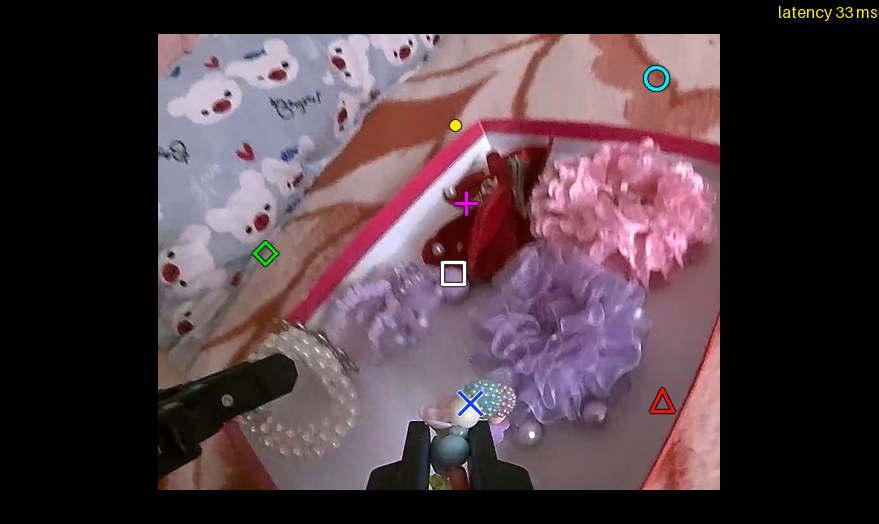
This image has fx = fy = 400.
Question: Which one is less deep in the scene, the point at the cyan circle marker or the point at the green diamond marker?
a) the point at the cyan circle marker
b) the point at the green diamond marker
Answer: a

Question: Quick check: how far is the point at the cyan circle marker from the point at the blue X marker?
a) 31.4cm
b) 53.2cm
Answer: a

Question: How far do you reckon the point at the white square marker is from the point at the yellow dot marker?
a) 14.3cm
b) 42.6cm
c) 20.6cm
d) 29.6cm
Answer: c

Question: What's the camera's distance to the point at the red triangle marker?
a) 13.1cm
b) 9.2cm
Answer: a

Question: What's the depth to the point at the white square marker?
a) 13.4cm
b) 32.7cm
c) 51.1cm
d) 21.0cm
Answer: d

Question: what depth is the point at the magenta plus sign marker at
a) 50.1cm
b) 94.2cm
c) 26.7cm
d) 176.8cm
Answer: c

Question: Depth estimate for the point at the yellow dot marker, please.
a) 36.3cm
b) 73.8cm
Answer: a

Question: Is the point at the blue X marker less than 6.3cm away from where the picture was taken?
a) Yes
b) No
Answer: b

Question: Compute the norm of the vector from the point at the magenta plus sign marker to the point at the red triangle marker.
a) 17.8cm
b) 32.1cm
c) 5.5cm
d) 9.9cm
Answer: a

